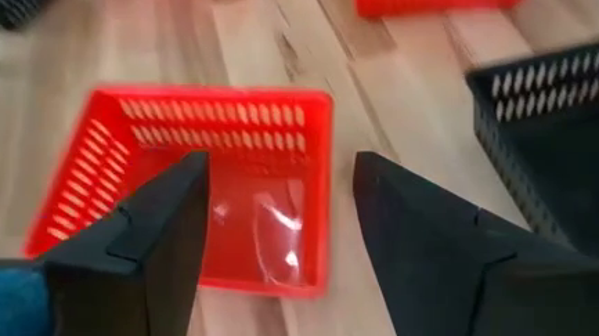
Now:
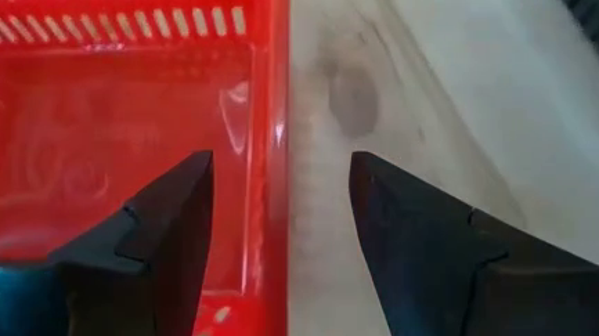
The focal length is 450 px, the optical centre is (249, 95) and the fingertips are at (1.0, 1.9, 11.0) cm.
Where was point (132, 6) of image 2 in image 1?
[242, 131]
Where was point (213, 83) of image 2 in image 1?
[284, 178]
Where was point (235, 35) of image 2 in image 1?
[299, 152]
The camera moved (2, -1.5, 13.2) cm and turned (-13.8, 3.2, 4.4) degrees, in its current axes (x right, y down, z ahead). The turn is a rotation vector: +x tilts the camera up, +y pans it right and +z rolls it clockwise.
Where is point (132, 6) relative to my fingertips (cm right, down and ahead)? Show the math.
Match in image 1: (242, 131)
Lens distortion: small
With the camera's turn undone = (242, 131) rotated by (13.8, -3.2, -4.4) degrees = (215, 23)
Shift in x = 215 − 132 = 83 px
Pixels from centre = 215 − 249 = -34 px
Depth = (focal length × move right − pixels from centre × move ahead) ÷ shift = (450 × 2 − (-34) × 13.2) ÷ 83 = (900 − (-448.8)) ÷ 83 = 1348.8 ÷ 83 = 16.3 cm
Right of the camera = (x − centre x) × depth ÷ focal length = (132 − 249) × 16.3 ÷ 450 = -4.2 cm
Down from the camera = (y − centre y) × depth ÷ focal length = (6 − 95) × 16.3 ÷ 450 = -3.2 cm
From the fingertips = (right, down, depth) − fingertips = (-4.2, -3.2, 16.3) − (1.0, 1.9, 11.0) = (-5.2, -5.1, 5.3) cm
Between the fingers? no
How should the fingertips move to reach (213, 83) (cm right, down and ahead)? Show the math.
Match in image 1: (284, 178)
Lens distortion: small
With the camera's turn undone = (284, 178) rotated by (13.8, -3.2, -4.4) degrees = (260, 67)
Shift in x = 260 − 213 = 47 px
Pixels from centre = 260 − 249 = 11 px
Depth = (focal length × move right − pixels from centre × move ahead) ÷ shift = (450 × 2 − 11 × 13.2) ÷ 47 = (900 − 145.2) ÷ 47 = 754.8 ÷ 47 = 16.1 cm
Right of the camera = (x − centre x) × depth ÷ focal length = (213 − 249) × 16.1 ÷ 450 = -1.3 cm
Down from the camera = (y − centre y) × depth ÷ focal length = (83 − 95) × 16.1 ÷ 450 = -0.4 cm
From the fingertips = (right, down, depth) − fingertips = (-1.3, -0.4, 16.1) − (1.0, 1.9, 11.0) = (-2.3, -2.3, 5.1) cm
Between the fingers? no
